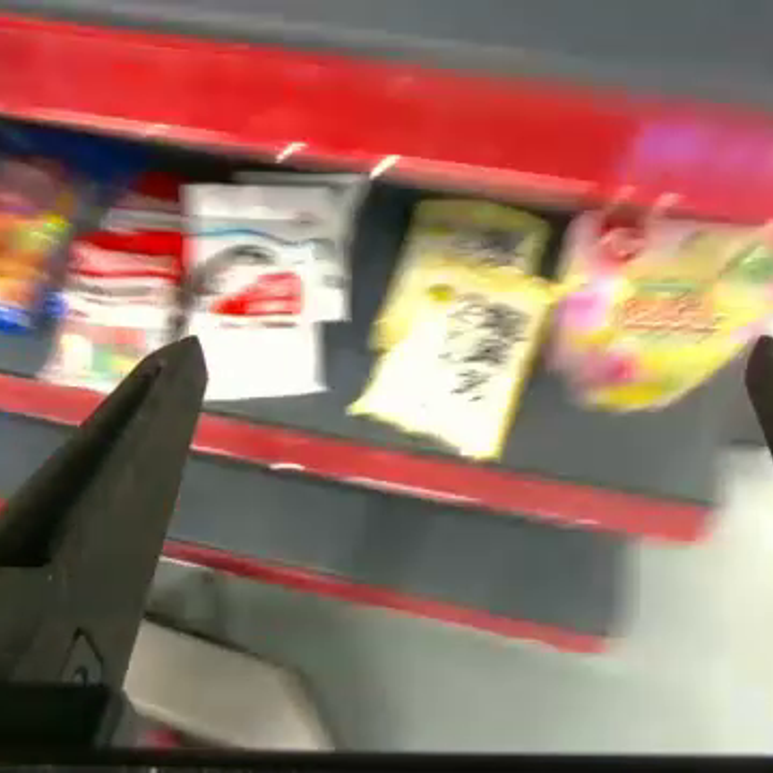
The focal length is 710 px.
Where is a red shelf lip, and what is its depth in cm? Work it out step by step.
Position in the image: (546, 140)
Opposite edges: (411, 177), (425, 69)
Size in pixels = √((425 − 411)² + (177 − 69)²) = 109 px
Physical size ≈ 4.2 cm
Distance from the camera = focal length × physical size ÷ size in pixels = 710 × 4.2 ÷ 109 = 27.4 cm
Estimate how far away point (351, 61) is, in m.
0.265
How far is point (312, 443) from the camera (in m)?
0.663
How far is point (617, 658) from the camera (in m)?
1.018
